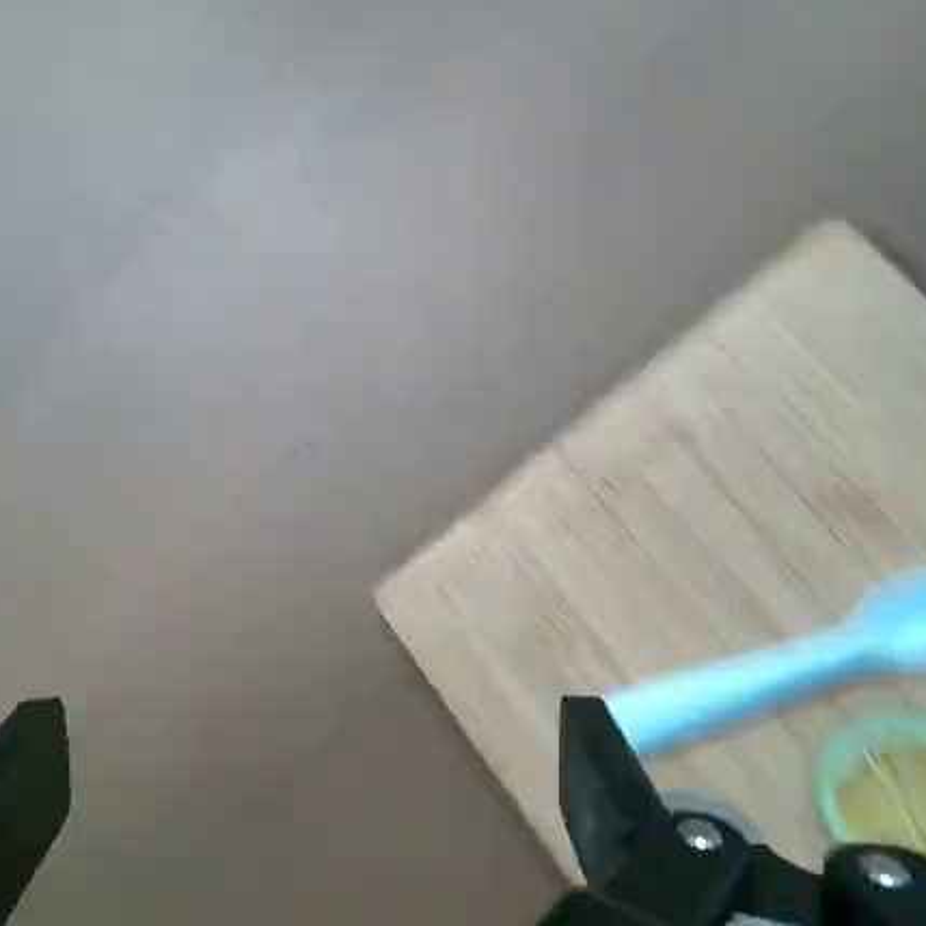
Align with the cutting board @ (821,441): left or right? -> Looks like right.
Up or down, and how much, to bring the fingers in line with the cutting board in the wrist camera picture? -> Nudge it 1.0 in up.
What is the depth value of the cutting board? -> Around 12.1 in.
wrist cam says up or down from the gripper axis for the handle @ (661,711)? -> Direction: down.
